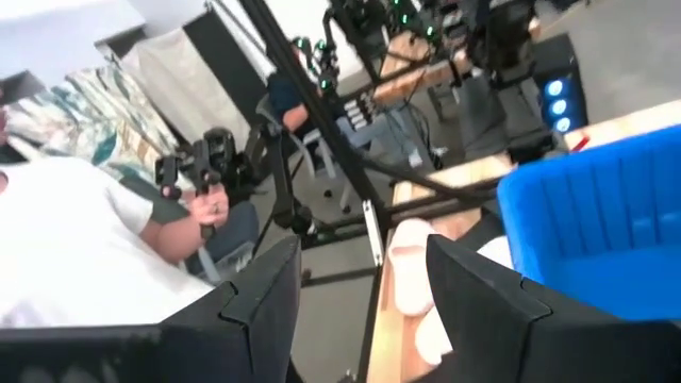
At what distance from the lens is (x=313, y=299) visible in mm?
2032

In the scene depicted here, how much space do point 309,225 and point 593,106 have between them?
7.294 feet

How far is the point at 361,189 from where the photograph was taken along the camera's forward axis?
83.3cm

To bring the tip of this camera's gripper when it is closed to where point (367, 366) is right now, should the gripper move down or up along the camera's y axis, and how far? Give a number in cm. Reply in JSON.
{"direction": "down", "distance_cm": 30.2}

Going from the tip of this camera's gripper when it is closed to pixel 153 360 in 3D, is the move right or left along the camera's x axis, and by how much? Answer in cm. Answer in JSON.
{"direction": "left", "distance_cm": 3.0}

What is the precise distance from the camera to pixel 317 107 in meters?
0.713

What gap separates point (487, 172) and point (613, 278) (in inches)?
14.79

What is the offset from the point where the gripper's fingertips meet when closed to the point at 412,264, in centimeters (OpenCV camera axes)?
(14.3, 14.0, 61.6)

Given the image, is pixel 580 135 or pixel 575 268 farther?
pixel 580 135

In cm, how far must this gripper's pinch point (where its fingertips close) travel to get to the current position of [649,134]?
54.4

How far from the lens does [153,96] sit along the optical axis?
307.3 centimetres

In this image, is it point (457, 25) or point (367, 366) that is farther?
point (367, 366)

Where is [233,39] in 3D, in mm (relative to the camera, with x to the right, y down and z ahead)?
(-1101, -1553, 3607)

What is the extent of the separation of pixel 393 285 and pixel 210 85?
3349mm

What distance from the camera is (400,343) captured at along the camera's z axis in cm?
62.5

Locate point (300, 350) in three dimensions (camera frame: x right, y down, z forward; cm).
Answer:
(-19.8, 84.0, 178.8)

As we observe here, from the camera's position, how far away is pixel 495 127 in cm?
210.2

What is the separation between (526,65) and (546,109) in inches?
65.72

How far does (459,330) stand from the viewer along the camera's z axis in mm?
85

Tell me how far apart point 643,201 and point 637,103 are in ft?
6.946

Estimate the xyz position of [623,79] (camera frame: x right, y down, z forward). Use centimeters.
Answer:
(188.7, -72.4, 227.4)

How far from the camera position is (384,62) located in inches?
82.13

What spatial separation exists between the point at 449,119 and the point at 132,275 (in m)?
2.401

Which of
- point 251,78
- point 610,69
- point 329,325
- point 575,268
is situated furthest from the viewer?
point 251,78

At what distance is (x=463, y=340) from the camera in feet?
0.272

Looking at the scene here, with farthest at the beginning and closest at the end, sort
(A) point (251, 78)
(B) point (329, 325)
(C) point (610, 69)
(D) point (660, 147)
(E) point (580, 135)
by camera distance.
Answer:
(A) point (251, 78) → (C) point (610, 69) → (B) point (329, 325) → (E) point (580, 135) → (D) point (660, 147)

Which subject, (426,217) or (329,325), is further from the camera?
(329,325)
